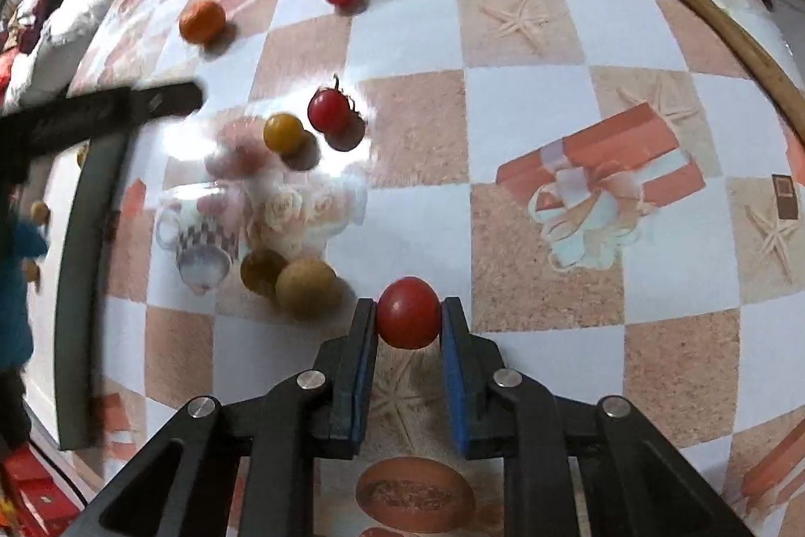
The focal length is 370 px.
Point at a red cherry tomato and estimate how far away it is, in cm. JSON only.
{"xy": [409, 313], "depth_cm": 10.8}
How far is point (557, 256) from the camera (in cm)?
14.2
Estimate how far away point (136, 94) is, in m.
0.104
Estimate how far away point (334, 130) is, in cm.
17.4
